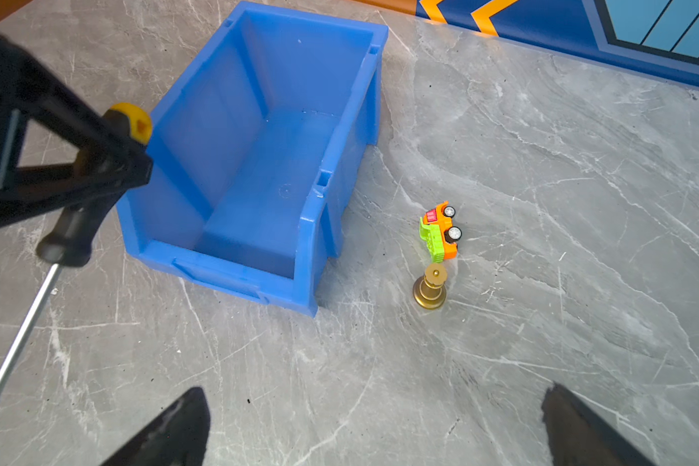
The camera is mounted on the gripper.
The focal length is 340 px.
TCP-closest the bin near x=307, y=253 or the toy truck near x=440, y=231: the bin
distance, fingertips to the screwdriver near x=64, y=237: 180 mm
fingertip-to-brass fitting near x=431, y=289 lateral offset: right 49 mm
